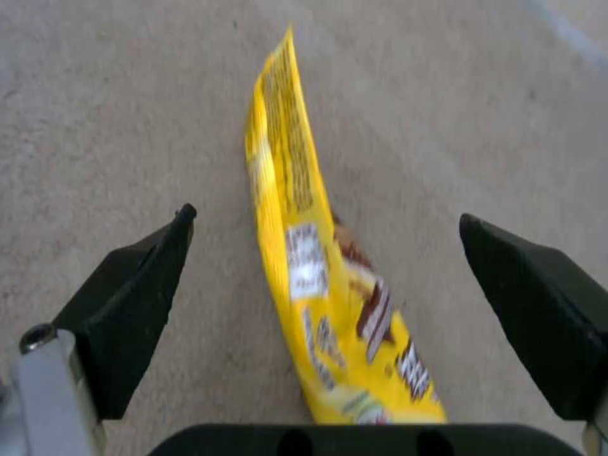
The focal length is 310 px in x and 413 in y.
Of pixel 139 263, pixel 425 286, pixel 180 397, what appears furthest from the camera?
pixel 425 286

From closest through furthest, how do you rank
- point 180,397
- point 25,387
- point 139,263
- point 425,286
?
point 25,387, point 139,263, point 180,397, point 425,286

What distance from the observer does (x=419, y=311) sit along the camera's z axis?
211 mm

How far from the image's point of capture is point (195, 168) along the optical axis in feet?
0.647

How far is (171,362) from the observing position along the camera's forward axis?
6.22 inches

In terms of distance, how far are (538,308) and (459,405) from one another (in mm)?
139

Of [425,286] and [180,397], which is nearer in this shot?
[180,397]

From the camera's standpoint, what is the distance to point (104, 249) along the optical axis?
164 millimetres

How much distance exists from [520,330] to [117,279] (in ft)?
0.363

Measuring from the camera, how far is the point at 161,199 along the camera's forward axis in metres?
0.184

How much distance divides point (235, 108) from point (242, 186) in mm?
46

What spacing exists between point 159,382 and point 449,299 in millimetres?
187

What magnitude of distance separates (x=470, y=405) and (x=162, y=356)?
18.6cm

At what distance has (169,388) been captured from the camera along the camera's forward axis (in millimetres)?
153

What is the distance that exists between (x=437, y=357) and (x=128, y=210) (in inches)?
7.91

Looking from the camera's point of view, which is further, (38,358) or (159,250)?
(159,250)

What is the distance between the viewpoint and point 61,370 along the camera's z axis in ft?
0.199

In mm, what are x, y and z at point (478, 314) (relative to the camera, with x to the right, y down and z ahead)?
(123, 46, 225)

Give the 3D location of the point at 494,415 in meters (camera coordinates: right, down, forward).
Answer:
(0.121, 0.090, 0.202)

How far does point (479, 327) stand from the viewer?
0.221 meters

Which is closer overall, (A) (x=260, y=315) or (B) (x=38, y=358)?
(B) (x=38, y=358)

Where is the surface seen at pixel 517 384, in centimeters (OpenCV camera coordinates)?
(14.5, 8.0, 21.6)

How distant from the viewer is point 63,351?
0.063m
